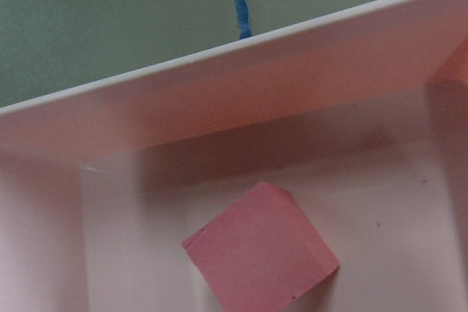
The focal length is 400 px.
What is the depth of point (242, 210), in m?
0.221
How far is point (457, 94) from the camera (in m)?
0.252
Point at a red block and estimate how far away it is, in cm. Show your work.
Pixel: (260, 255)
Endpoints: (225, 209), (290, 301)
Span in the image = √((290 - 225)² + (301 - 209)²) = 113 px
Physical span ≈ 6.1 cm
Depth = focal length × physical span / span in the image = 400 × 6.1 / 113 = 21.6 cm
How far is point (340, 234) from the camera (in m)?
0.265
